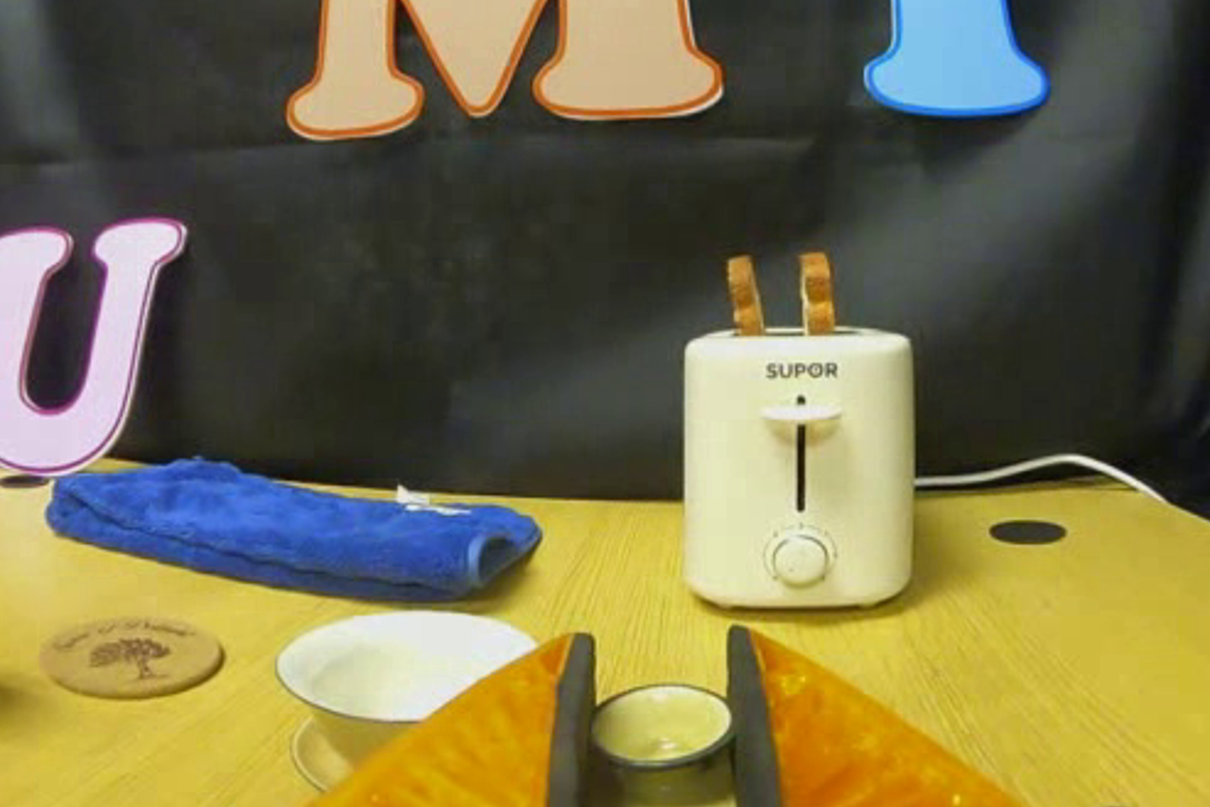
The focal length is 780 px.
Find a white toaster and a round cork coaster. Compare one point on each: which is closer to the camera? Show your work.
White toaster: pixel (803, 396), depth ≈ 40.4 cm
Round cork coaster: pixel (116, 658), depth ≈ 27.4 cm
Comparison: 27.4 < 40.4
Closer: round cork coaster
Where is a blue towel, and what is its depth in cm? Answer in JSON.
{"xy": [182, 511], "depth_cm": 45.2}
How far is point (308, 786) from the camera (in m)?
0.208
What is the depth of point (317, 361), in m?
0.688
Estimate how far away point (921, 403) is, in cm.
64.3
